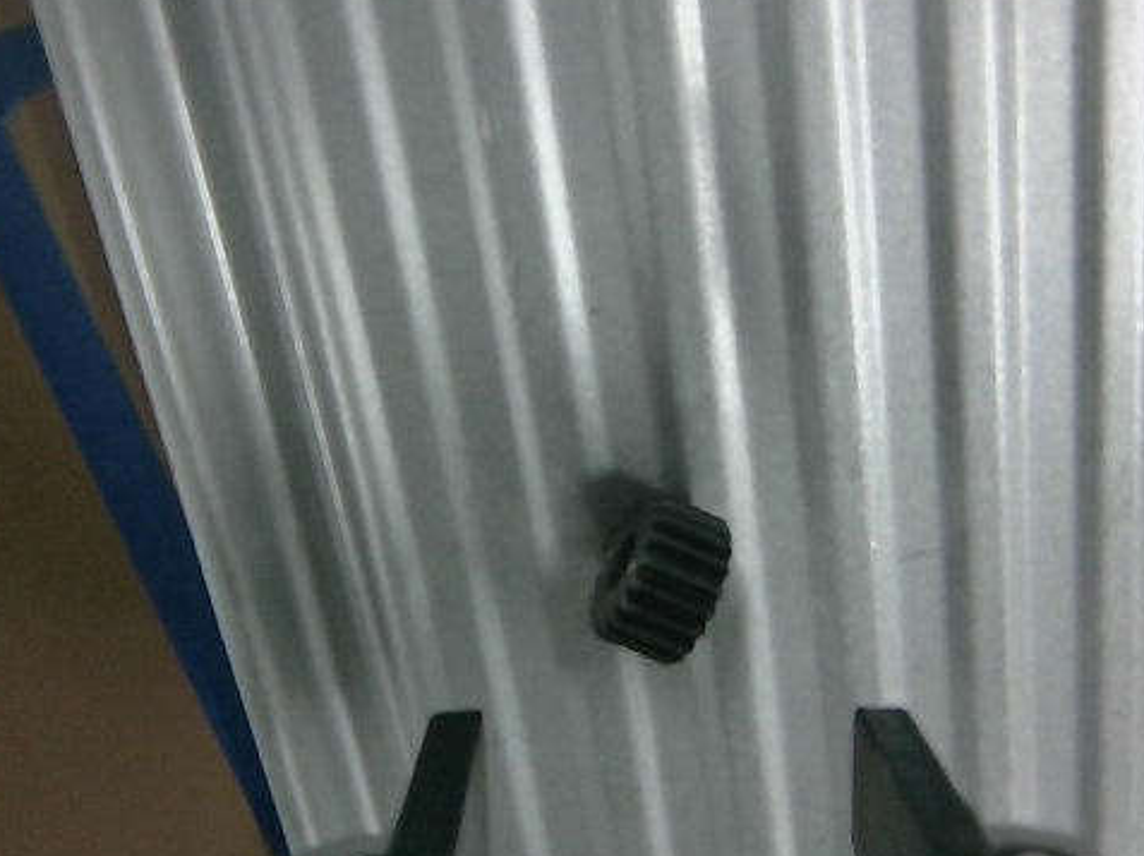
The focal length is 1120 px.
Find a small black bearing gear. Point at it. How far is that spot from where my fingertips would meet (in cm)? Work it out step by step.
Where the fingertips would meet: at (667, 770), depth ≈ 16.0 cm
Small black bearing gear: at (667, 559), depth ≈ 15.3 cm
Ahead = object depth − fingertip depth = 15.3 − 16.0 = -0.7 cm
Right of the fingertips ≈ 0.0 cm
Down from the fingertips ≈ -3.2 cm
Straight-line distance = √(ahead² + right² + down²) = √((-0.7)² + 0.0² + (-3.2)²) = 3.3 cm
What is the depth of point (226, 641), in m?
0.169
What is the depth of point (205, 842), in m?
0.183
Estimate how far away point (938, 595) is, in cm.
17.2
